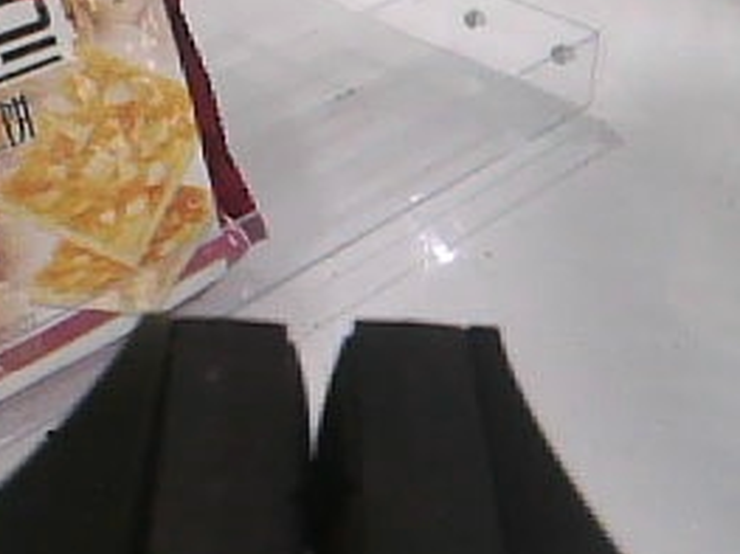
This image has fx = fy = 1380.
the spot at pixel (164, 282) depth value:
41.1 cm
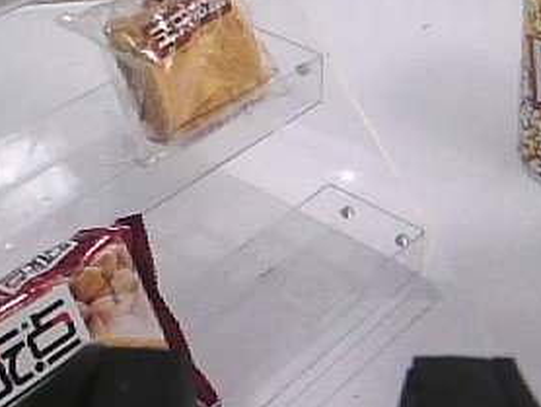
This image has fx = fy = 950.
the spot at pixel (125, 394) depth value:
10.4 cm
